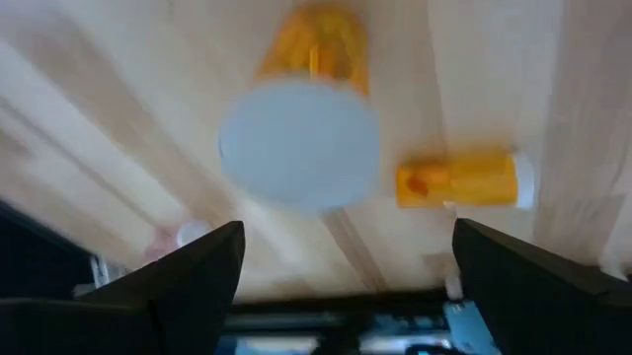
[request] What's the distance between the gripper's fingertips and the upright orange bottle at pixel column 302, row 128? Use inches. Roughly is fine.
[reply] around 2 inches
